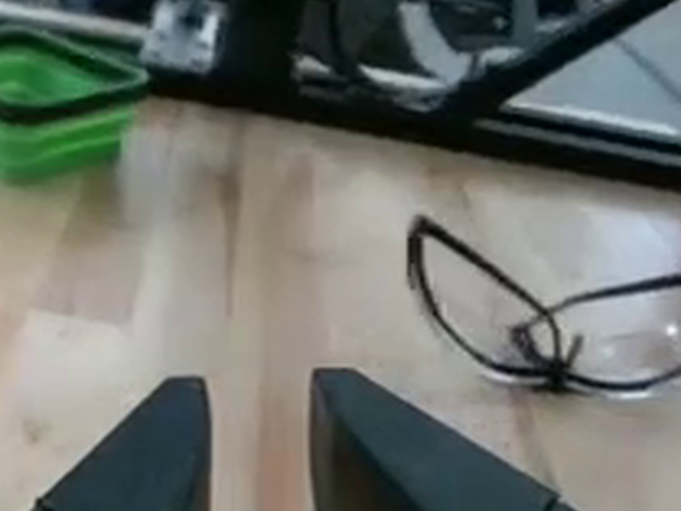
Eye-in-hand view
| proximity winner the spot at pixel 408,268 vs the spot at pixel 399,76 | spot at pixel 408,268 |
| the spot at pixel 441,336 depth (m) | 0.506 |
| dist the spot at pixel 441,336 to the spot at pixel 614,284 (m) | 0.149 |
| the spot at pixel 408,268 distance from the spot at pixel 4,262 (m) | 0.206 |
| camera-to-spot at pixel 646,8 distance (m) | 0.734 |
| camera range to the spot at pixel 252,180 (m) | 0.630 |
